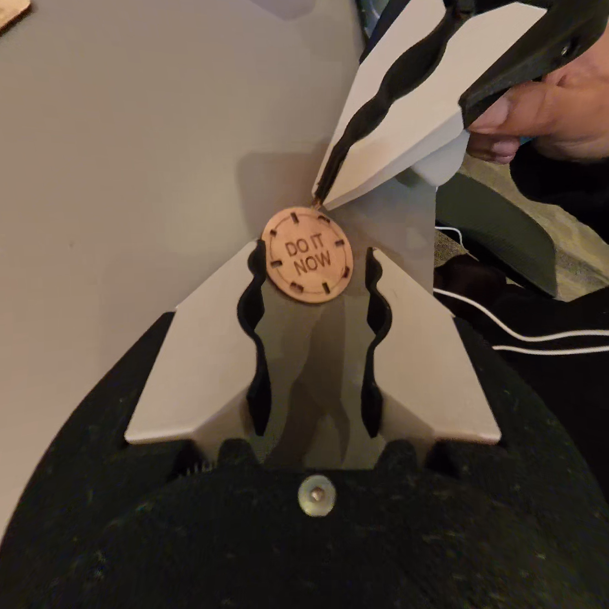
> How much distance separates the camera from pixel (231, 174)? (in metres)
0.158
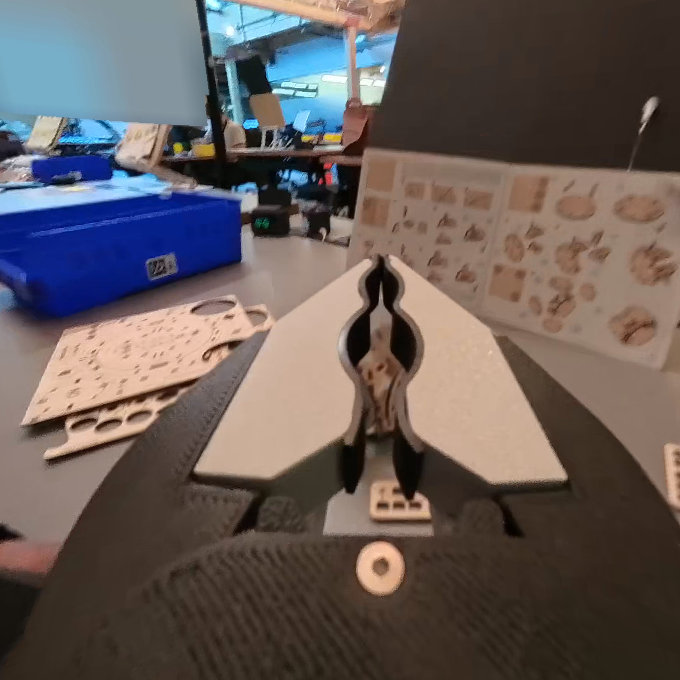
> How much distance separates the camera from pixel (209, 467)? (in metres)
0.071
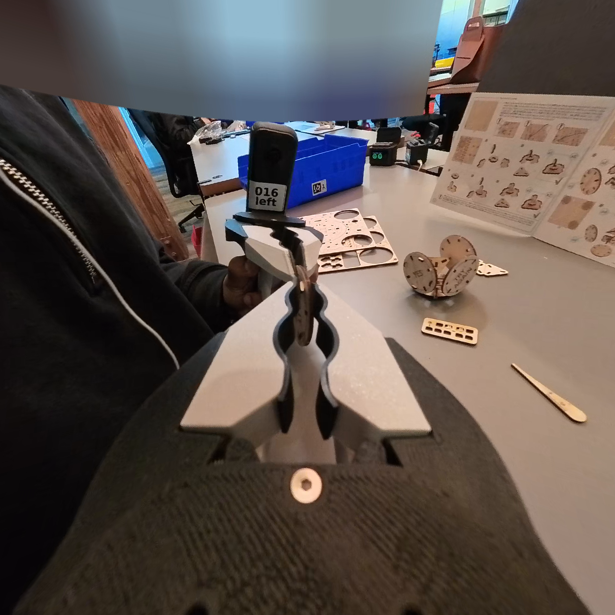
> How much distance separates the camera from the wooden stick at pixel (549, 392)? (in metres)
0.220
